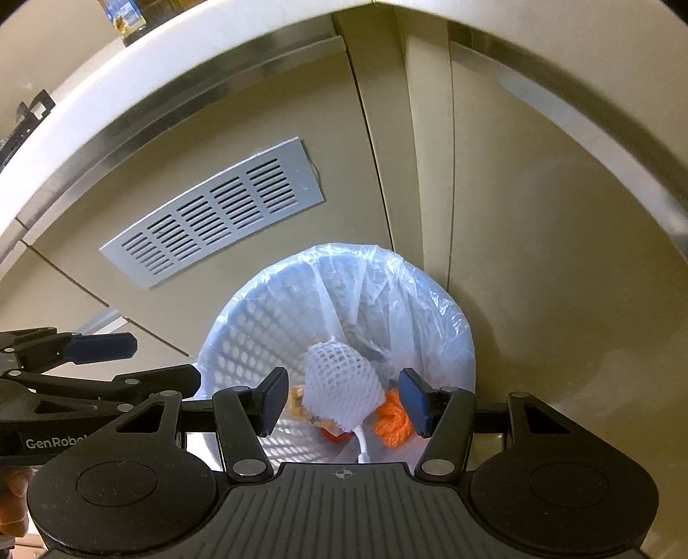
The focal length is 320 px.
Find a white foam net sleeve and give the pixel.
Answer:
(340, 387)

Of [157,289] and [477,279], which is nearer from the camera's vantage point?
[477,279]

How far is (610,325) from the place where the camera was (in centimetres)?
11.1

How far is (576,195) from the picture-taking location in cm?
10.8

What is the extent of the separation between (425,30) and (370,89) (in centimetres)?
8.0

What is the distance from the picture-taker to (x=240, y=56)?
164 millimetres

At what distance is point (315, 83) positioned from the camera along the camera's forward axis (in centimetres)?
20.8

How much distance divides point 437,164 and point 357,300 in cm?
15.7

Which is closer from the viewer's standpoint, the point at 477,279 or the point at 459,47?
the point at 459,47

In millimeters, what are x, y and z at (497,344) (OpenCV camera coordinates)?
(148, 43, 278)

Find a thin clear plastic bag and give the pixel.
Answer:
(387,284)

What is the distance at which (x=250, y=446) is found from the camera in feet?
0.214

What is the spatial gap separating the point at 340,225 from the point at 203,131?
179 mm

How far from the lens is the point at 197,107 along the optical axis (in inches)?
7.56

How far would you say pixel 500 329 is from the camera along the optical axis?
26.1cm

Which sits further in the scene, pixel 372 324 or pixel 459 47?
pixel 372 324

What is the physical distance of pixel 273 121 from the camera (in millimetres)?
226

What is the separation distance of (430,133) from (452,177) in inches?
1.68

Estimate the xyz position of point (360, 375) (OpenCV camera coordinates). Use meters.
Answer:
(0.021, 0.082, 0.336)
